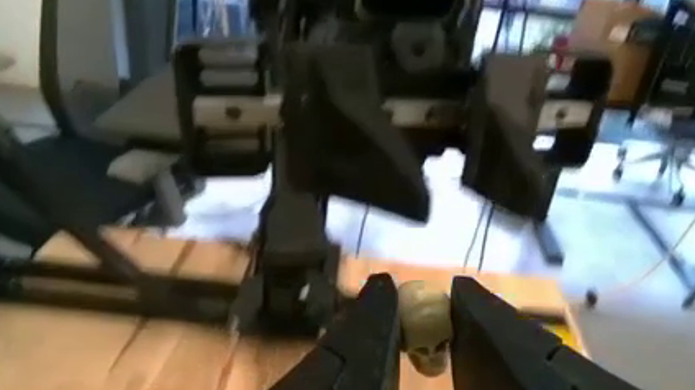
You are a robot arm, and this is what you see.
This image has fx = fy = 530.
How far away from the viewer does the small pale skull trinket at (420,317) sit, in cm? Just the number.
10.2

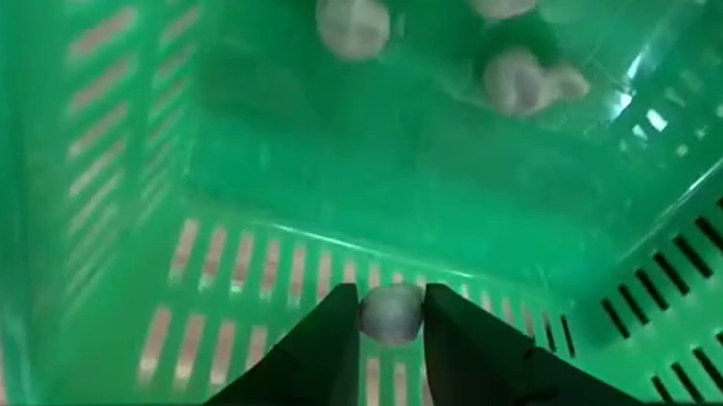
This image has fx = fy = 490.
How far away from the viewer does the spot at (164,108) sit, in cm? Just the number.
8.5

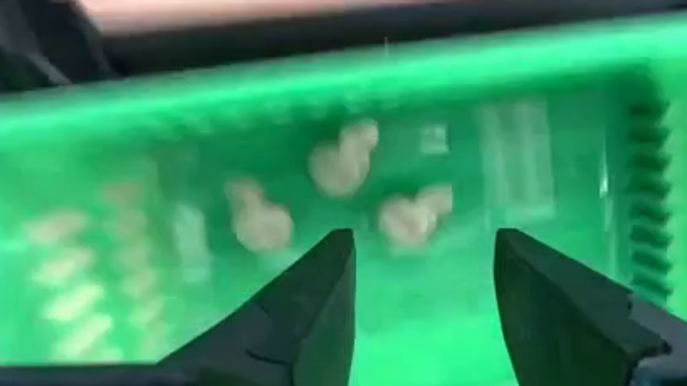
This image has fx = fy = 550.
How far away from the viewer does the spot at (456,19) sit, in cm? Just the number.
11.9

